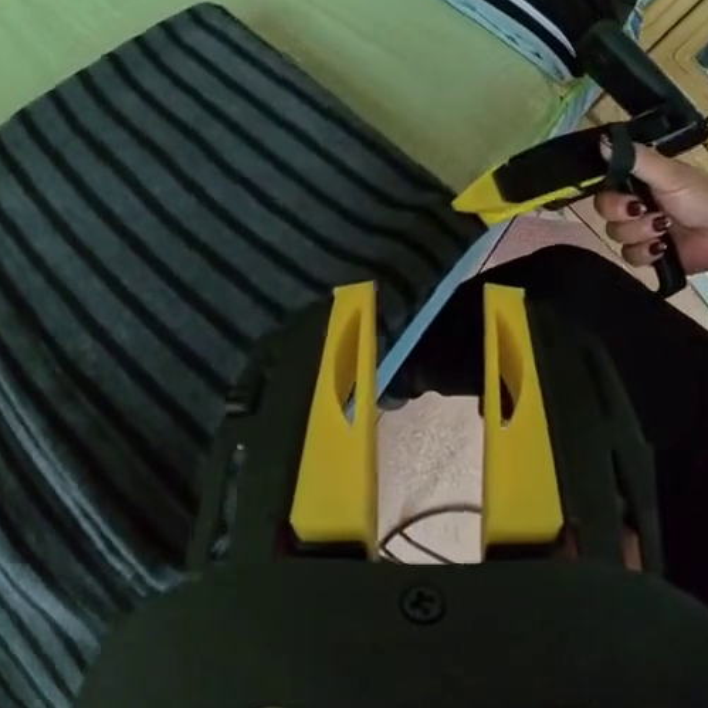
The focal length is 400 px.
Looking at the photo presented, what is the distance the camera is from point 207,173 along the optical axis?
0.760ft

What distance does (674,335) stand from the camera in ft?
0.745

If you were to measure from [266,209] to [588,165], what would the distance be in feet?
0.633

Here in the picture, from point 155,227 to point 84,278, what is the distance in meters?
0.051

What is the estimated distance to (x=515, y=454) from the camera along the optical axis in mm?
73

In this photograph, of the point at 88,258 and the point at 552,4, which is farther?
the point at 552,4

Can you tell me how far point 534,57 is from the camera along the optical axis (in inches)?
15.33

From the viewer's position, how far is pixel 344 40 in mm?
329

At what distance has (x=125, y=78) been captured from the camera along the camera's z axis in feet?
0.740

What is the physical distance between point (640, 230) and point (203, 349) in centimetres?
26.8

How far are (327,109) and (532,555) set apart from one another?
0.961 ft

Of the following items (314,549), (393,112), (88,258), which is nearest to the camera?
(314,549)

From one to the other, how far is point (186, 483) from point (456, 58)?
0.475 meters

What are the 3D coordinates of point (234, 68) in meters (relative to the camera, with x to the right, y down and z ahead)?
(-0.099, -0.207, 0.247)

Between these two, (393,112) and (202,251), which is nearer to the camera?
(202,251)

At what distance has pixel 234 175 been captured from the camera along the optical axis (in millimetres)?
235

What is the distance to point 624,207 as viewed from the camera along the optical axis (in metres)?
0.192

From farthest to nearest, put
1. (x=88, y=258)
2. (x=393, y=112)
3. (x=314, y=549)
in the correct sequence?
(x=393, y=112), (x=88, y=258), (x=314, y=549)

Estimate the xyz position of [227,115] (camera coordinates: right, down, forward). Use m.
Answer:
(-0.095, -0.162, 0.243)

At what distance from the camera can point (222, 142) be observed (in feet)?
0.781

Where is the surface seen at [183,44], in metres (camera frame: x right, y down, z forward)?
(-0.145, -0.231, 0.240)

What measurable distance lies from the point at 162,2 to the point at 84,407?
403 millimetres

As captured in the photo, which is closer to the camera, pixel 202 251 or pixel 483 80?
pixel 202 251
